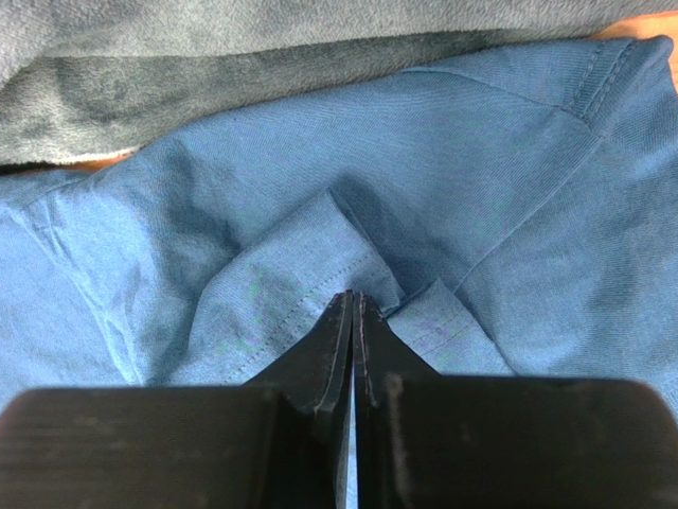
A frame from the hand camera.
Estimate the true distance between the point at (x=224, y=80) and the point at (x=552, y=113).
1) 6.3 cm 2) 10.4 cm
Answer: 2) 10.4 cm
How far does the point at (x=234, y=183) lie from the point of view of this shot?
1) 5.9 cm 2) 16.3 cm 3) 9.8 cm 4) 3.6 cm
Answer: 2) 16.3 cm
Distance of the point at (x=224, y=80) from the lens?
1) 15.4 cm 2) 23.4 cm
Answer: 1) 15.4 cm
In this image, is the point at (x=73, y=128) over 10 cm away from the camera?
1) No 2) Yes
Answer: 2) Yes
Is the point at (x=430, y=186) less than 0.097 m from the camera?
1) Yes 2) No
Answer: 2) No
